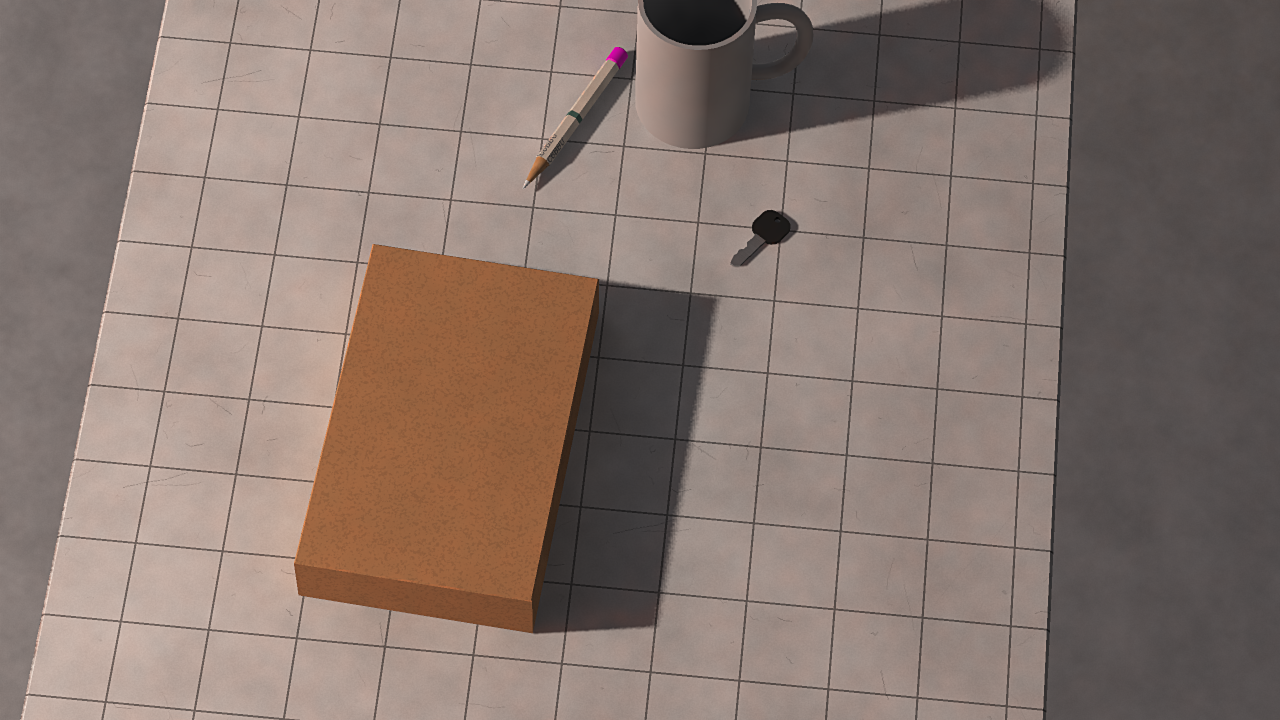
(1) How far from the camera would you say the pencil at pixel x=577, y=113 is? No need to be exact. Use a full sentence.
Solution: The pencil at pixel x=577, y=113 lies at roughly 7 ft from the camera.
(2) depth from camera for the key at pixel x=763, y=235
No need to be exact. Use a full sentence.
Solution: The z-distance from the camera to the key at pixel x=763, y=235 is 7 ft.
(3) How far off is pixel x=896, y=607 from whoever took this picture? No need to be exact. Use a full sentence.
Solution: The range from the camera to pixel x=896, y=607 is 7 ft.
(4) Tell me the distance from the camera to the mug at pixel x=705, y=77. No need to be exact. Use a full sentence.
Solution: Measured from the camera, the mug at pixel x=705, y=77 is 7 ft away.
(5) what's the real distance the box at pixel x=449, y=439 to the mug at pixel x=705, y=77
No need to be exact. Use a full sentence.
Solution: Measured point to point, the box at pixel x=449, y=439 and the mug at pixel x=705, y=77 are 1 ft apart.
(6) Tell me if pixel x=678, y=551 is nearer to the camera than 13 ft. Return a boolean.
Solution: True
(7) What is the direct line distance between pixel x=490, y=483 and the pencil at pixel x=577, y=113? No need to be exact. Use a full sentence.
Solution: Measured in 3D, the distance from pixel x=490, y=483 to the pencil at pixel x=577, y=113 is 1 ft.
